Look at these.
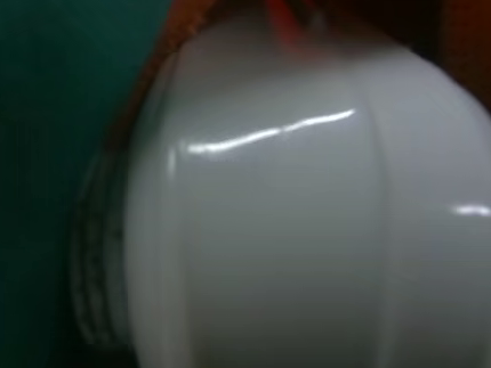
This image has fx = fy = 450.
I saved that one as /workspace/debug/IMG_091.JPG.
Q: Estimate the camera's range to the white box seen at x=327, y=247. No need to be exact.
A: 6 centimetres
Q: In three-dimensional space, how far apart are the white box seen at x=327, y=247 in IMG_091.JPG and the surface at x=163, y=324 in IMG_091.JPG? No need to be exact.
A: 2 centimetres
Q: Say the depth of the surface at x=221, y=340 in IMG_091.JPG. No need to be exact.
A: 5 centimetres
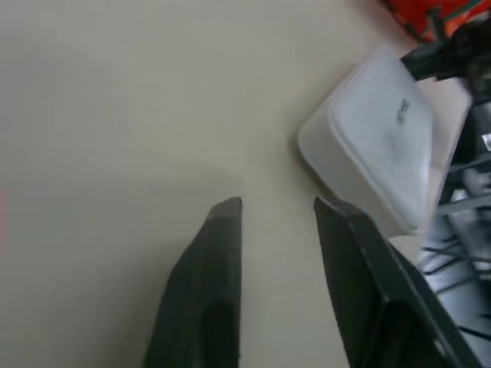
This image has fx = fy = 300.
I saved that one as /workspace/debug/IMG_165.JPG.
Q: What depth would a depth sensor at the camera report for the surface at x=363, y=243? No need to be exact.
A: 7 centimetres
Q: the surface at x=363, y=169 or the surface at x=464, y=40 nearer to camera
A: The surface at x=363, y=169
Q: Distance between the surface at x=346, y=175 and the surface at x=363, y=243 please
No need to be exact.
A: 10 centimetres
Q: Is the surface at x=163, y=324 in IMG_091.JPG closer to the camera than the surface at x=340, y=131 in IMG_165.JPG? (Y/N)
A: Y
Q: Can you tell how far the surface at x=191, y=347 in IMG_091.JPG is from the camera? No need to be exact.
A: 5 centimetres
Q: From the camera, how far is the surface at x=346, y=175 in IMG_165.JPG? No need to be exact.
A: 16 centimetres
